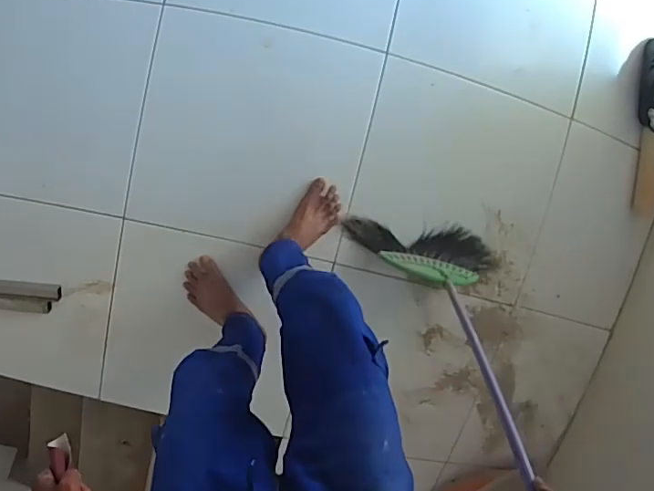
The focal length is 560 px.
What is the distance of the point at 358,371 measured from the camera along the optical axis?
0.694 m

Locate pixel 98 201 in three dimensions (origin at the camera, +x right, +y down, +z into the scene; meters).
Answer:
(-0.530, -0.109, 1.239)

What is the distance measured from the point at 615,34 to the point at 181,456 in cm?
142.5

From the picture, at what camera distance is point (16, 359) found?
1.303 meters

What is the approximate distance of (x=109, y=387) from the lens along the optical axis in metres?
1.392

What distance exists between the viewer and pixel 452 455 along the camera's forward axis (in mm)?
1568

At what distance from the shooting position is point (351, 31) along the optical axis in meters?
1.196

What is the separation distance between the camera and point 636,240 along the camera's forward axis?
146.0cm

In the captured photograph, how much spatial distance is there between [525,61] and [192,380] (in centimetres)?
106.0

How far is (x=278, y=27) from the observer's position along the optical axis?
115.6 cm

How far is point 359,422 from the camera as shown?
0.631 metres

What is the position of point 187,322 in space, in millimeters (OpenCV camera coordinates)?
(-338, 186, 1324)

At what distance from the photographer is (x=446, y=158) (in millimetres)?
1311

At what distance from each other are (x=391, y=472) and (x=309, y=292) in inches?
14.54

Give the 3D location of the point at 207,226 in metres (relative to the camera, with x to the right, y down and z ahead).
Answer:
(-0.272, -0.045, 1.269)

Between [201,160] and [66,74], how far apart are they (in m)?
0.386

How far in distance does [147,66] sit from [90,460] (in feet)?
4.178
